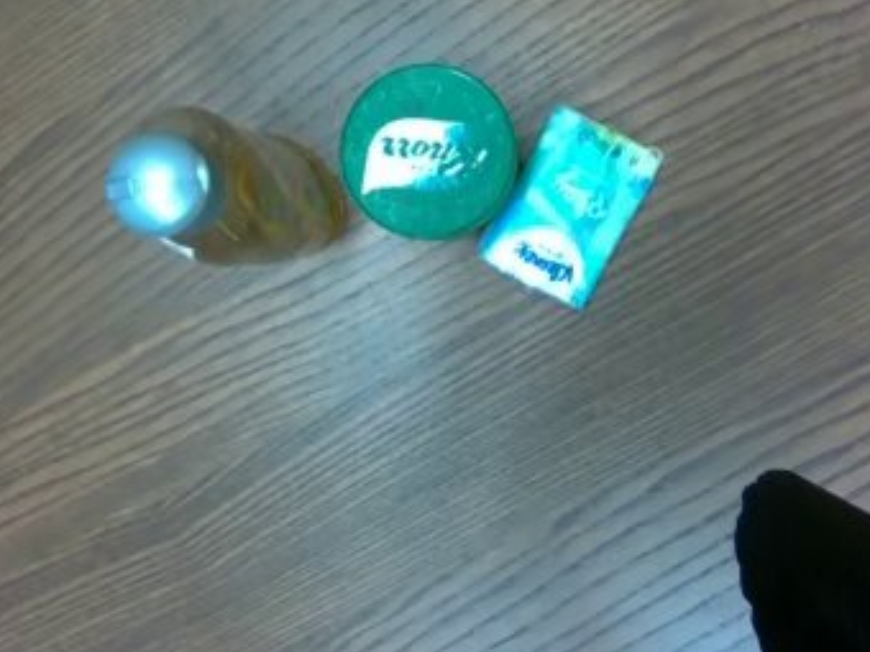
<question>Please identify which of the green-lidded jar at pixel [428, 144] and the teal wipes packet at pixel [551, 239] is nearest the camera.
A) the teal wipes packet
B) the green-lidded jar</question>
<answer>B</answer>
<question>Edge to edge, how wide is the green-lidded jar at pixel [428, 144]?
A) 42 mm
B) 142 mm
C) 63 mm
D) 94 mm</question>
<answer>C</answer>
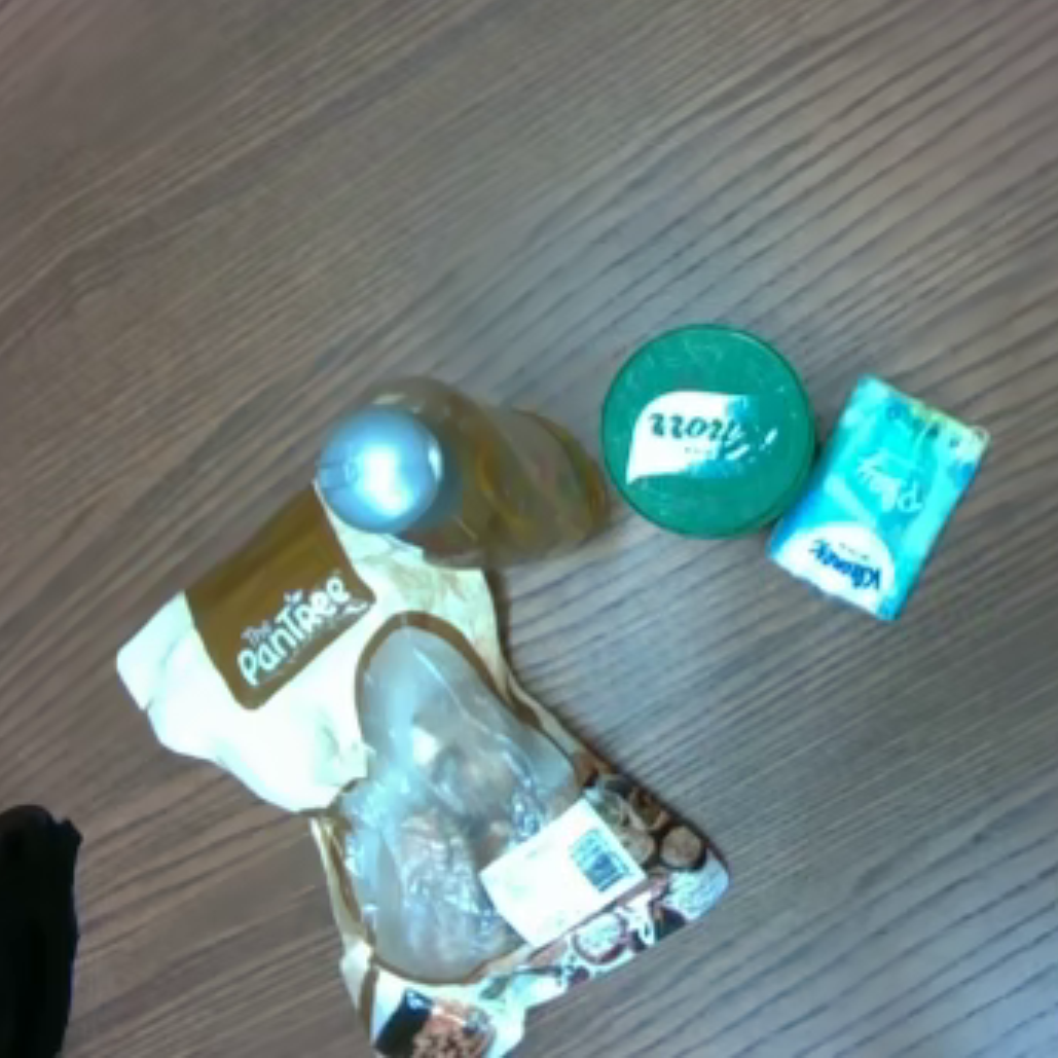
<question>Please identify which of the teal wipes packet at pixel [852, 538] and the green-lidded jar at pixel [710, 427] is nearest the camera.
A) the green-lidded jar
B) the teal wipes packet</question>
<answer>A</answer>
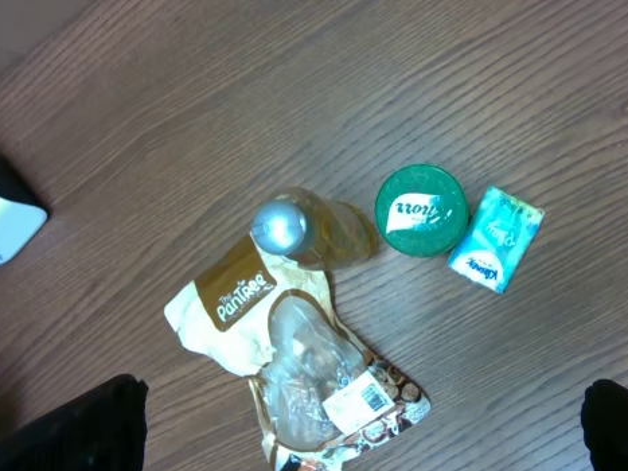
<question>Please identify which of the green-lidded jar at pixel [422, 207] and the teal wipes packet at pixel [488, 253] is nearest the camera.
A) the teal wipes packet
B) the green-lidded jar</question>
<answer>B</answer>
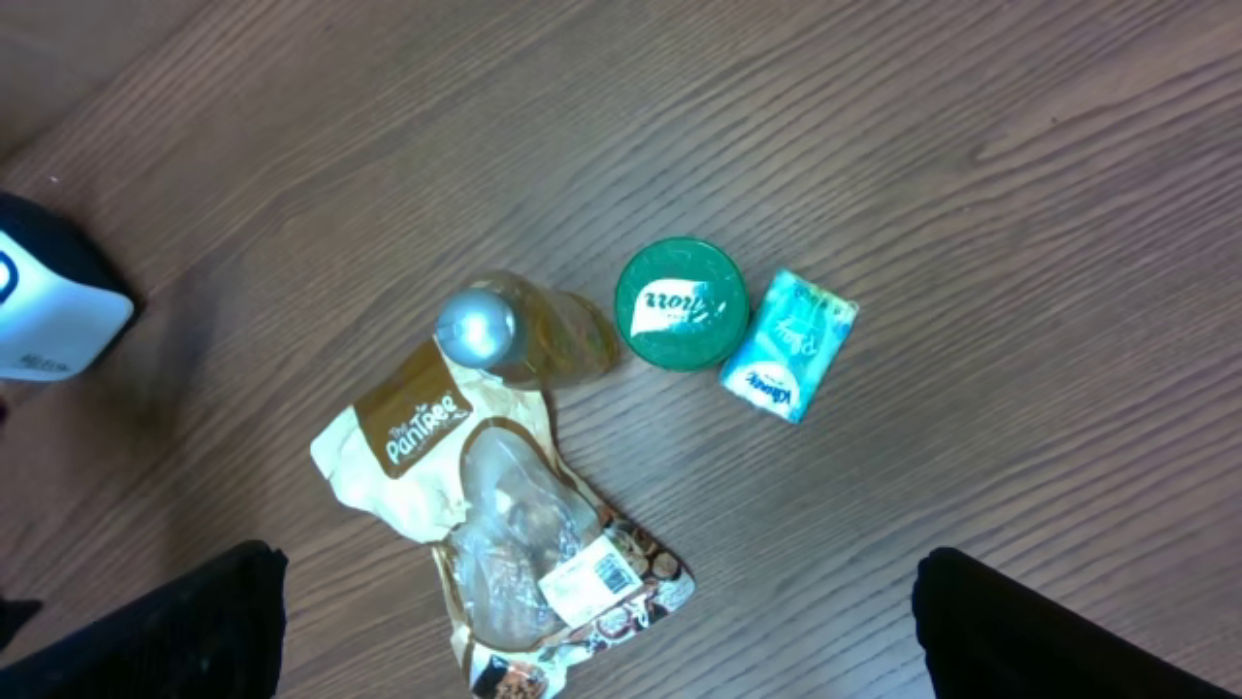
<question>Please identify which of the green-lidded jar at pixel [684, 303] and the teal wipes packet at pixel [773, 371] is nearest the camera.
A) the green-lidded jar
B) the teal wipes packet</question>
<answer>A</answer>
